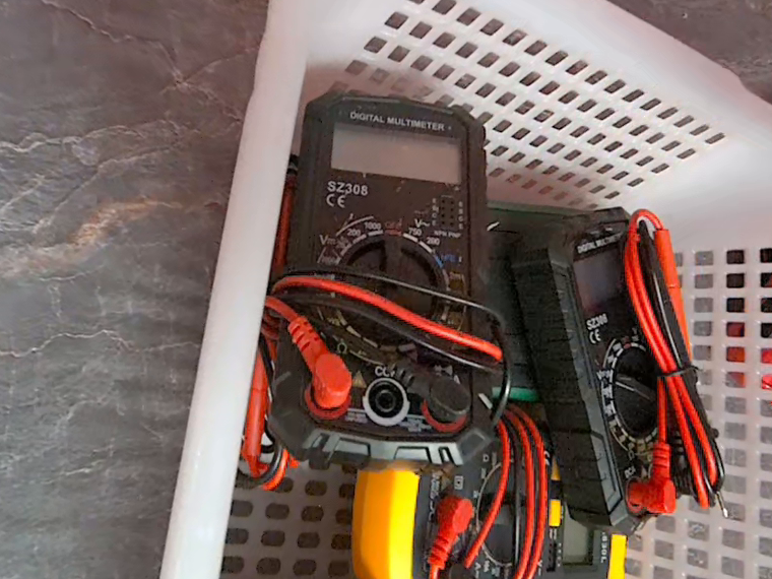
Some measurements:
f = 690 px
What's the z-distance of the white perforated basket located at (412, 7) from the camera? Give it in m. 0.231m
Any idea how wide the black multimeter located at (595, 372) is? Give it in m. 0.050m
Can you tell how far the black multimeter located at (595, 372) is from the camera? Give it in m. 0.269m
